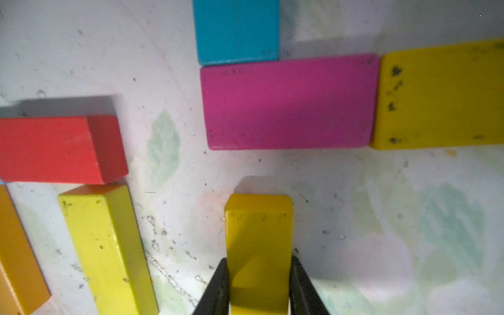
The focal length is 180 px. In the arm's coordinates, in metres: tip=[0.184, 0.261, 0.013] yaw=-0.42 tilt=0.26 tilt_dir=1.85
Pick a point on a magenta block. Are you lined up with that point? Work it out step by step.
Magenta block: at (289, 103)
Spot straight below the gripper: (254, 262)
Error right in the picture ~ 0.014 m
Error up in the picture ~ 0.076 m
Picture right, in the arm's axes = (cos(yaw), sin(yaw)) = (cos(-0.42), sin(-0.42)) = (0.913, -0.408)
Picture up, in the arm's axes = (-sin(yaw), cos(yaw)) = (0.408, 0.913)
Move = error right * picture right + error up * picture up = 0.014 * (0.913, -0.408) + 0.076 * (0.408, 0.913) = (0.044, 0.064) m
Goal = tip + move = (0.184, 0.261) + (0.044, 0.064) = (0.228, 0.325) m
Distance to move = sqrt(0.044**2 + 0.064**2) = 0.078 m
Lined up (within 0.02 m)? 0.078 >= 0.02, so no
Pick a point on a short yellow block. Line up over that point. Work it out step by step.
Short yellow block: at (442, 95)
Spot straight below the gripper: (254, 262)
Error right in the picture ~ 0.060 m
Error up in the picture ~ 0.078 m
Picture right, in the arm's axes = (cos(yaw), sin(yaw)) = (cos(-0.42), sin(-0.42)) = (0.913, -0.408)
Picture up, in the arm's axes = (-sin(yaw), cos(yaw)) = (0.408, 0.913)
Move = error right * picture right + error up * picture up = 0.060 * (0.913, -0.408) + 0.078 * (0.408, 0.913) = (0.087, 0.047) m
Goal = tip + move = (0.184, 0.261) + (0.087, 0.047) = (0.271, 0.308) m
Distance to move = sqrt(0.087**2 + 0.047**2) = 0.099 m
Lined up to begin with (within 0.02 m)? 0.099 >= 0.02, so no
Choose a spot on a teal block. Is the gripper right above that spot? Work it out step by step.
Teal block: at (237, 29)
Spot straight below the gripper: (254, 262)
Error right in the picture ~ -0.005 m
Error up in the picture ~ 0.099 m
Picture right, in the arm's axes = (cos(yaw), sin(yaw)) = (cos(-0.42), sin(-0.42)) = (0.913, -0.408)
Picture up, in the arm's axes = (-sin(yaw), cos(yaw)) = (0.408, 0.913)
Move = error right * picture right + error up * picture up = -0.005 * (0.913, -0.408) + 0.099 * (0.408, 0.913) = (0.036, 0.092) m
Goal = tip + move = (0.184, 0.261) + (0.036, 0.092) = (0.220, 0.353) m
Distance to move = sqrt(0.036**2 + 0.092**2) = 0.099 m
Lined up (within 0.02 m)? 0.099 >= 0.02, so no
